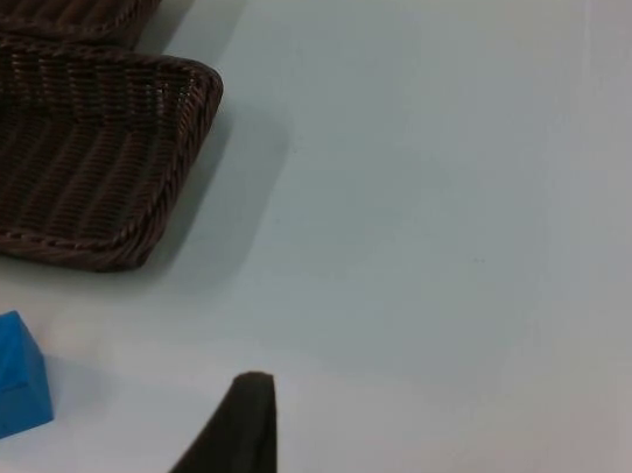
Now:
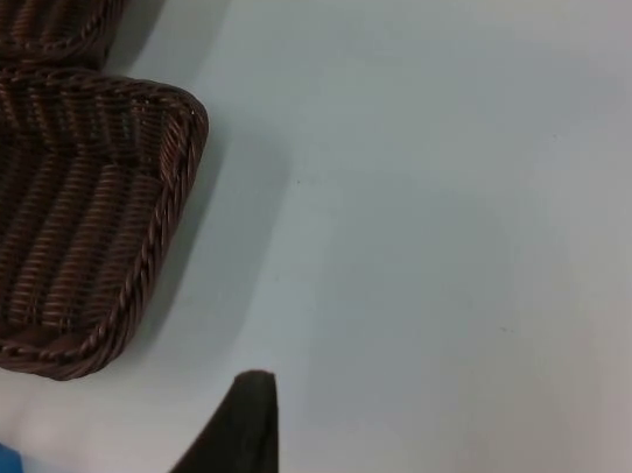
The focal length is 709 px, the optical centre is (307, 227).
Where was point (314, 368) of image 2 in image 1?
[312, 288]
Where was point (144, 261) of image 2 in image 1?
[168, 180]
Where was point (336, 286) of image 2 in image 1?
[330, 226]
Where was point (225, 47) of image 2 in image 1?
[233, 54]
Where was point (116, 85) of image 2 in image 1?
[144, 58]
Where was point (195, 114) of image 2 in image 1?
[212, 78]
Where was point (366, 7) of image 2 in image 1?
[353, 28]
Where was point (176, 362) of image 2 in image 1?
[188, 283]
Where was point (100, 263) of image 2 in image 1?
[123, 204]
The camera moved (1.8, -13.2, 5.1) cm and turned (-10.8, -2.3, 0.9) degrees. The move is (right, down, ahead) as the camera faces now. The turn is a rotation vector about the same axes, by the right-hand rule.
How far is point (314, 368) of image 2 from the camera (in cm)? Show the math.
In image 1: (312, 288)
Lens distortion: small
With the camera's turn undone = (312, 288) rotated by (10.8, 2.3, -0.9) degrees = (341, 154)
Parallax in y = 154 - 368 = -214 px
Pixels from centre = 154 - 227 = -73 px
Depth = (focal length · move down - pixels from centre · move ahead) / parallax = (709 · (-13.2) - (-73) · 5.1) / (-214) = (-9358.8 - (-372.3)) / (-214) = -8986.5 / (-214) = 42.0 cm
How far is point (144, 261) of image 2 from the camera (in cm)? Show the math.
In image 1: (168, 180)
Lens distortion: small
With the camera's turn undone = (168, 180) rotated by (10.8, 2.3, -0.9) degrees = (192, 45)
Parallax in y = 45 - 261 = -216 px
Pixels from centre = 45 - 227 = -182 px
Depth = (focal length · move down - pixels from centre · move ahead) / parallax = (709 · (-13.2) - (-182) · 5.1) / (-216) = (-9358.8 - (-928.2)) / (-216) = -8430.6 / (-216) = 39.0 cm
